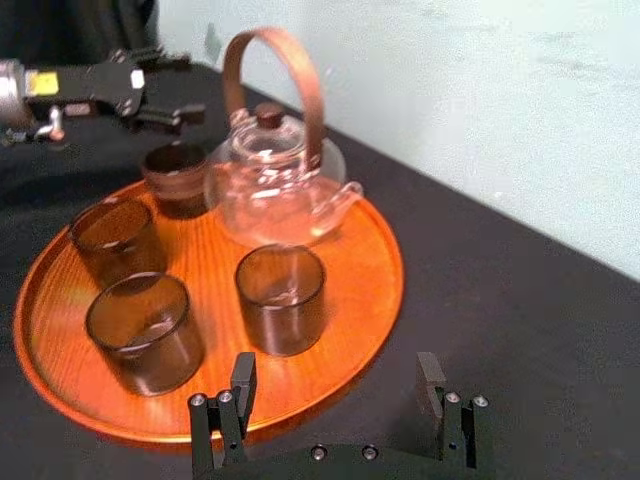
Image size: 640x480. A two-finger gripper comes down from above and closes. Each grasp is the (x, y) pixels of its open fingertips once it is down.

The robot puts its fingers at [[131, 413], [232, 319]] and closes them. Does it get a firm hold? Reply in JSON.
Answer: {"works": false, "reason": "slips"}

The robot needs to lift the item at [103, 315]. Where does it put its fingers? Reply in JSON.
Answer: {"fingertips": [[84, 364], [208, 306]]}

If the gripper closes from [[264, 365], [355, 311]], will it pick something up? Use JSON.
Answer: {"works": false, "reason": "slips"}

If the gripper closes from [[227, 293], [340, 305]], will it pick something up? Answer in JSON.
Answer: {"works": true}

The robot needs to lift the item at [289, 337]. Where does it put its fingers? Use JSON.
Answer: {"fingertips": [[225, 305], [338, 294]]}

